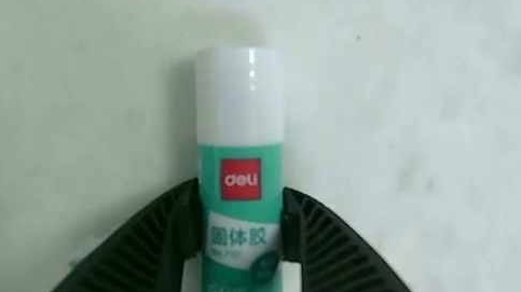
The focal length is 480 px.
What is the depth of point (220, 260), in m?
0.124
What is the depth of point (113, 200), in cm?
14.6
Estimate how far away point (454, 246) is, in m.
0.154
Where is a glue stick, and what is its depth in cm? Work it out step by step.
Location: (241, 133)
Edge pixels: (204, 216), (280, 215)
Size in the image = √((280 - 204)² + (216 - 215)²) = 76 px
Actual size ≈ 1.9 cm
Distance from the camera = focal length × actual size / size in the image = 480 × 1.9 / 76 = 12.0 cm
